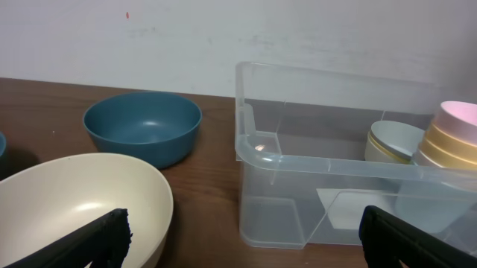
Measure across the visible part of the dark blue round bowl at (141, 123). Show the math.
Actual size ≈ 16.5 cm
Opposite edges: (88, 109), (195, 139)
Apparent size = √((195 − 88)² + (139 − 109)²) = 111 px
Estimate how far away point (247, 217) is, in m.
0.248
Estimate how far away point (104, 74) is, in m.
0.570
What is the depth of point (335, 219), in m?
0.242
